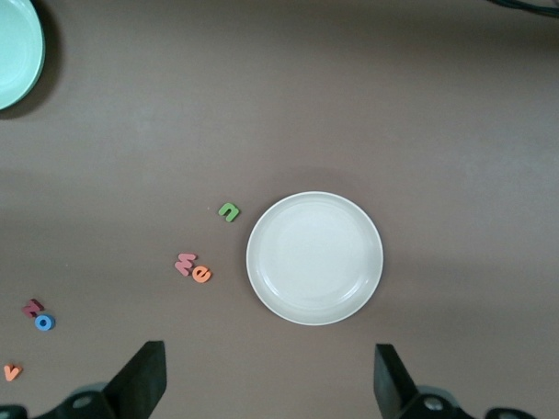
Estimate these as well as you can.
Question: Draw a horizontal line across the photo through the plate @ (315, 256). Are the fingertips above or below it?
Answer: below

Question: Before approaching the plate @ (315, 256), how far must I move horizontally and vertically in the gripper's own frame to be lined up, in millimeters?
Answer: right: 43 millimeters and down: 35 millimeters

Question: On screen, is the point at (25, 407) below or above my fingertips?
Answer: below

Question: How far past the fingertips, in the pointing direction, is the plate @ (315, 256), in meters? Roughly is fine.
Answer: 0.37 meters

